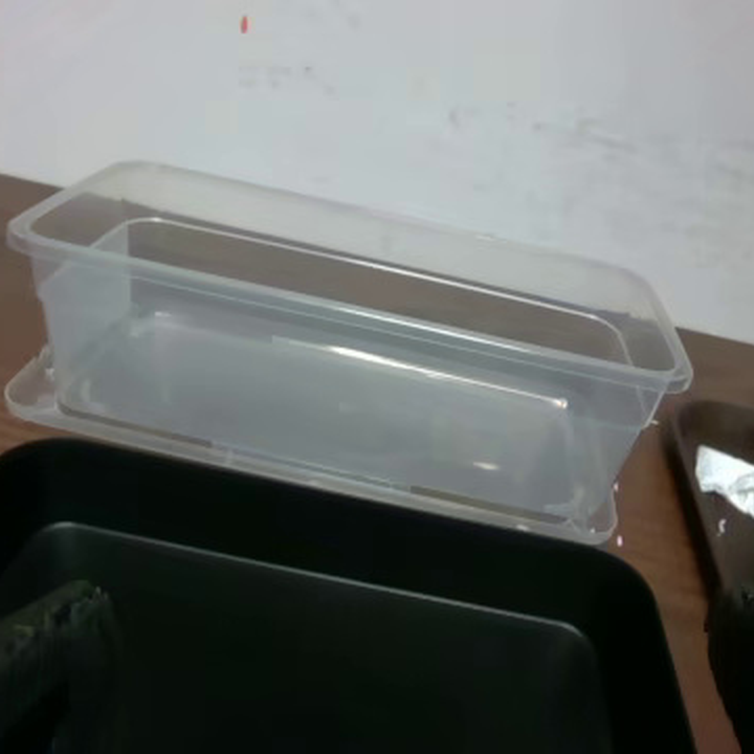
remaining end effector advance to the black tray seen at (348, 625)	14 cm
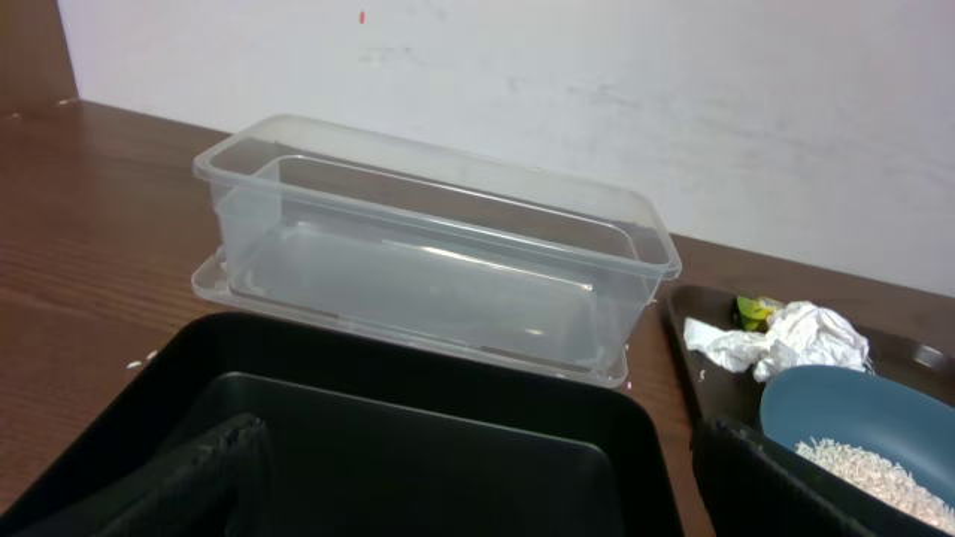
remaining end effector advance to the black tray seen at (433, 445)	14 cm
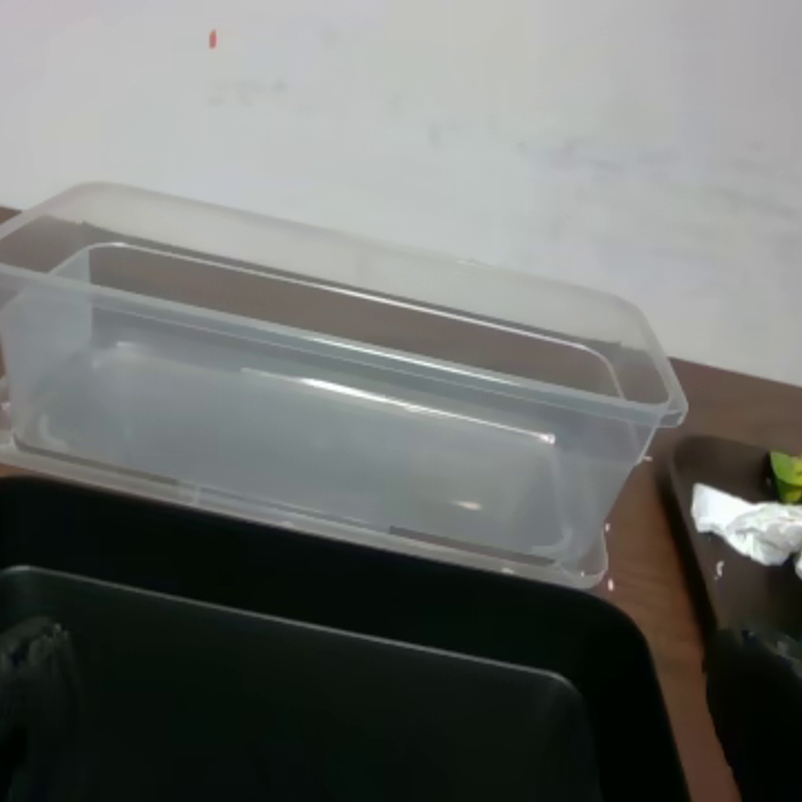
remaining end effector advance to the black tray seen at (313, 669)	14 cm
